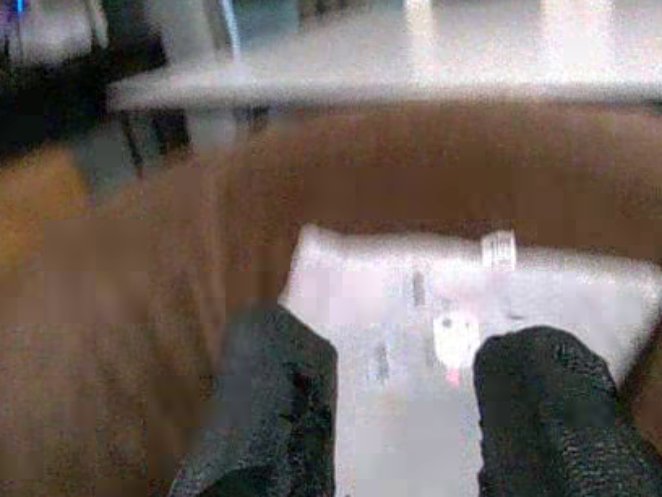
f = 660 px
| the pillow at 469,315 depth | 41 centimetres |
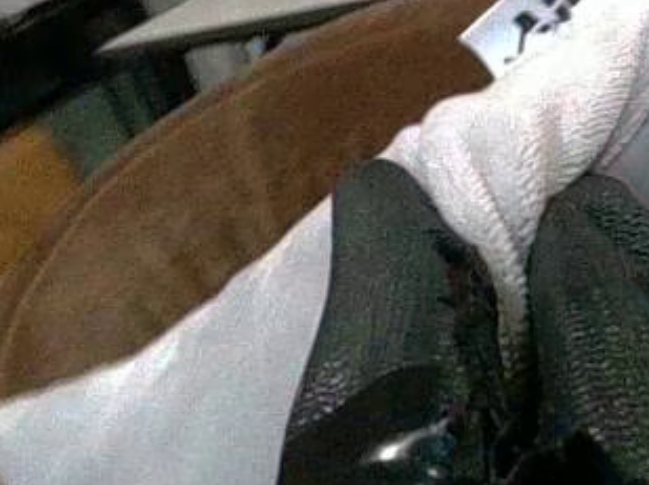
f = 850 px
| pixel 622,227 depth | 8 centimetres |
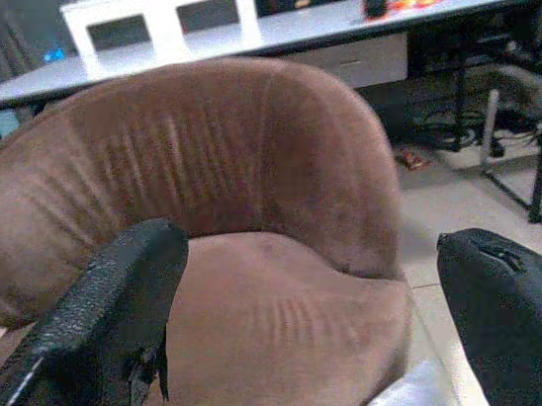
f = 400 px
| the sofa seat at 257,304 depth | 67 centimetres |
